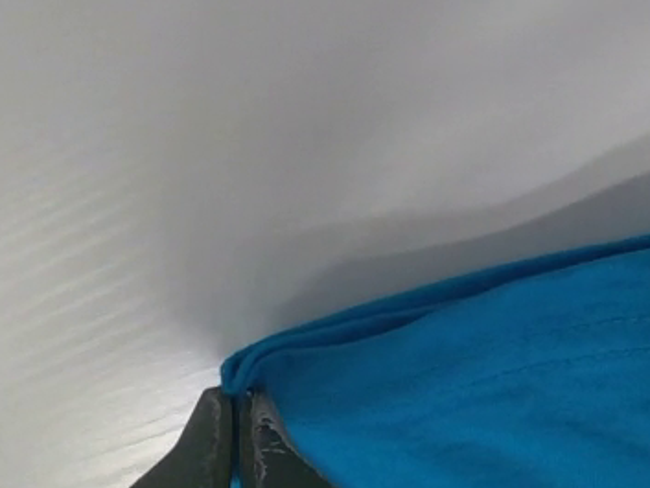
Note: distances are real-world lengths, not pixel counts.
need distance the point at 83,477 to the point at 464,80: 124 mm
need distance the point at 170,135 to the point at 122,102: 11 mm
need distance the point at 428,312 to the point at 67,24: 92 mm
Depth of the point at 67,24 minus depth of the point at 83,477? -27 mm
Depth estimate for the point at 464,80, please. 148 mm
